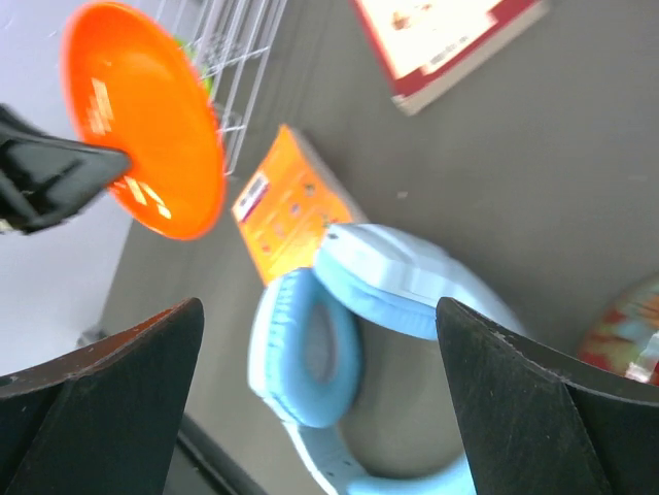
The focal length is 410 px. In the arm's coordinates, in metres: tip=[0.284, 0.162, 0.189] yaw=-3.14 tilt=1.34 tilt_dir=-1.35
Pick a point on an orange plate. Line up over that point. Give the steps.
Orange plate: at (136, 97)
Going straight down, the gripper lands at: (493, 354)
Offset right in the image ≈ -0.146 m
Offset up in the image ≈ 0.164 m
Image right, in the arm's axes = (cos(yaw), sin(yaw)) = (cos(-3.14), sin(-3.14)) = (-1.000, -0.002)
Image up, in the arm's axes = (-sin(yaw), cos(yaw)) = (0.002, -1.000)
Move = offset right × image right + offset up × image up = -0.146 × (-1.000, -0.002) + 0.164 × (0.002, -1.000) = (0.146, -0.164) m
Goal = tip + move = (0.284, 0.162) + (0.146, -0.164) = (0.430, -0.002) m
Distance to move = √(0.146² + (-0.164)²) = 0.220 m
Lined up before the move (within 0.02 m)? 0.220 ≥ 0.02, so no
